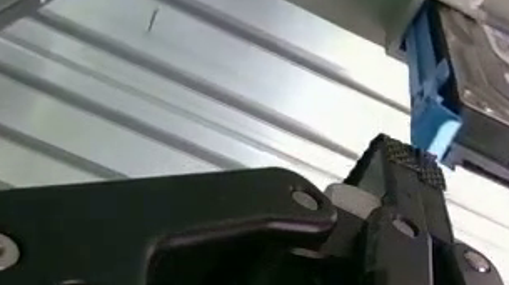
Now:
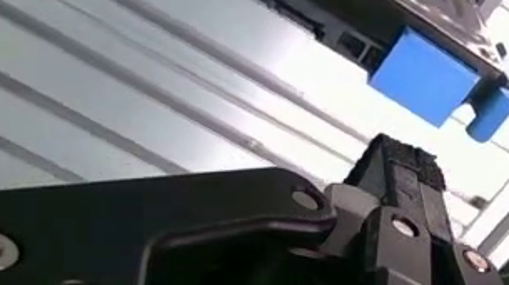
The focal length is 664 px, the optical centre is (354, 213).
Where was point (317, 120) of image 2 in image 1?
[465, 213]
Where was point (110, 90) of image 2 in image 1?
hidden
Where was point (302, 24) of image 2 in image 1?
out of view
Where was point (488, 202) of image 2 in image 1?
out of view
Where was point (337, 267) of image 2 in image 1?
on the gripper
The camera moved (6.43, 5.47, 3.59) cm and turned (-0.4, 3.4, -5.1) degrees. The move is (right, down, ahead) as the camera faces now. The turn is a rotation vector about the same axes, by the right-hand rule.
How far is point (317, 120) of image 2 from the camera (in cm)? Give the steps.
Match in image 1: (465, 213)
Lens distortion: small
Corrected for the turn = (465, 213) rotated by (0.4, -3.4, 5.1) degrees = (425, 216)
Shift in x = 425 - 317 = 108 px
Pixels from centre = 425 - 354 = 71 px
Depth = (focal length · move right - pixels from centre · move ahead) / shift = (664 · 6.43 - 71 · 3.59) / 108 = (4269.52 - 254.89) / 108 = 4014.63 / 108 = 37.2 cm
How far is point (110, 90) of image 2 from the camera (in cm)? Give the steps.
Match in image 1: hidden, so can't triangulate
Depth ≈ 36.9 cm
